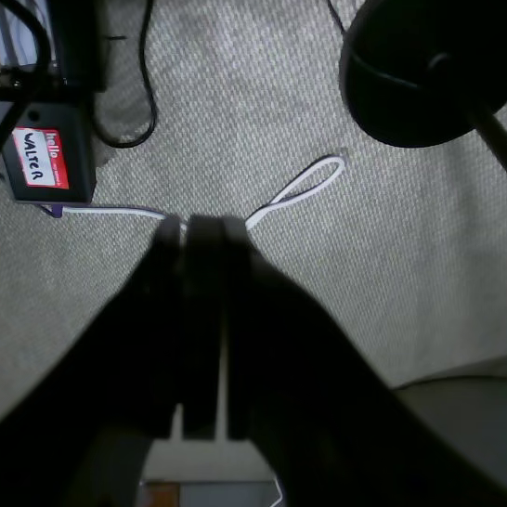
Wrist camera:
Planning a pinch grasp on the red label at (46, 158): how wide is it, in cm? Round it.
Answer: About 5 cm
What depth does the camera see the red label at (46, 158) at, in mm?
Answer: About 555 mm
